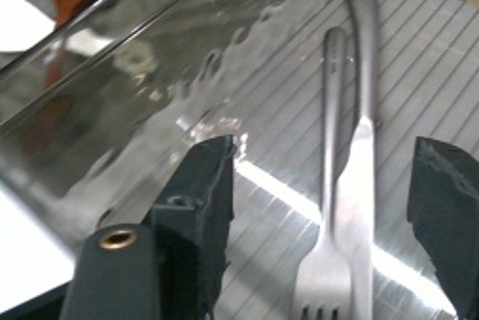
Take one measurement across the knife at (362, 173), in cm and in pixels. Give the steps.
Physical size ~ 1.5 cm
Opposite edges: (342, 173), (374, 174)
Apparent size = sqrt((374 - 342)**2 + (174 - 173)**2) = 32 px
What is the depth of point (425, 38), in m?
0.240
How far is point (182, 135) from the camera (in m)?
0.218
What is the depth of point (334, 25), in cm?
25.0
